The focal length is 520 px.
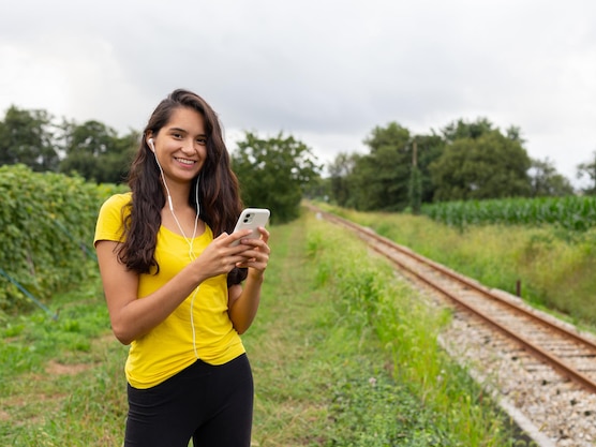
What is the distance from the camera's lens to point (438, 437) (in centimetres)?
392

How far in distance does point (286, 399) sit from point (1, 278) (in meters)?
5.22

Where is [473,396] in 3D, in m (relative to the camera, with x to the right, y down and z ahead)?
(1.89, 1.86, 5.58)

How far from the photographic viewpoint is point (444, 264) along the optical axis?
17.5 meters

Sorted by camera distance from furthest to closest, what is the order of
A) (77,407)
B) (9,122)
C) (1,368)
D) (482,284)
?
(9,122) → (482,284) → (1,368) → (77,407)

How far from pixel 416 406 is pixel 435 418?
0.20m

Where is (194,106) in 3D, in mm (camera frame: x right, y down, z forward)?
(-375, -423, 1884)

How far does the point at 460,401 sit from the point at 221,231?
3.85 metres

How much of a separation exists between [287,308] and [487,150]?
36977 millimetres

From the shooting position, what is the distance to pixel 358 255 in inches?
452

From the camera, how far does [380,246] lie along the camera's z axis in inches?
902

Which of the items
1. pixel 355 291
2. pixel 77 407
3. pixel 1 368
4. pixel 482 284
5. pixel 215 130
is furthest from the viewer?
pixel 482 284

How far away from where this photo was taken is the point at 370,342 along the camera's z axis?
6.57 metres

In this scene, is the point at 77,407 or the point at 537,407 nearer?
the point at 77,407

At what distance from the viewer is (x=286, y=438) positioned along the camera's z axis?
407 cm

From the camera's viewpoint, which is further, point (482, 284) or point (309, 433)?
point (482, 284)

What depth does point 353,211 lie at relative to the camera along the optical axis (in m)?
54.4

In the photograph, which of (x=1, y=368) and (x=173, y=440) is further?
(x=1, y=368)

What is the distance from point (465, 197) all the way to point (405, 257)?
2655 cm

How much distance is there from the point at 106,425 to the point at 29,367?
203cm

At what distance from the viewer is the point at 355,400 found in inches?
183

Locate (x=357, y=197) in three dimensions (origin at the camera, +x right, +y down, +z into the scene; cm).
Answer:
(707, -306, 6164)

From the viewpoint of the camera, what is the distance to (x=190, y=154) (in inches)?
73.5
